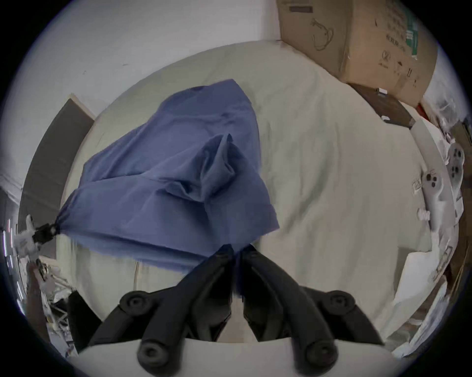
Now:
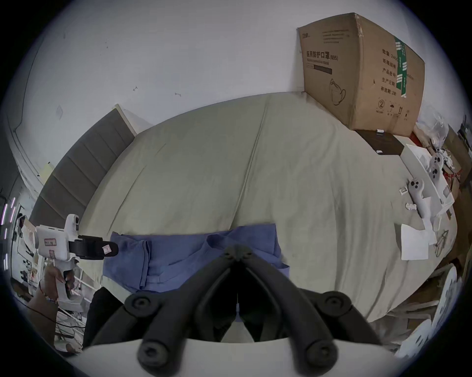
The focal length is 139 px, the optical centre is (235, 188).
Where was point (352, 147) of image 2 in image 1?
[345, 105]
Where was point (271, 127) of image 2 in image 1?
[218, 79]
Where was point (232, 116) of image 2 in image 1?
[178, 75]
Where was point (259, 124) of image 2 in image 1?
[204, 79]
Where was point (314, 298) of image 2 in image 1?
on the gripper
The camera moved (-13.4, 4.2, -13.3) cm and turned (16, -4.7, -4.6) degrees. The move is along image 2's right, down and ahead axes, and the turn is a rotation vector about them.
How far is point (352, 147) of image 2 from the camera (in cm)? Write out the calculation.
Match in image 1: (345, 105)
Lens distortion: too large to triangulate
Estimated depth ≈ 34.4 cm
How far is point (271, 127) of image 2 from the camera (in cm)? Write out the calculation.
Match in image 1: (218, 79)
Lens distortion: too large to triangulate
Estimated depth ≈ 49.6 cm
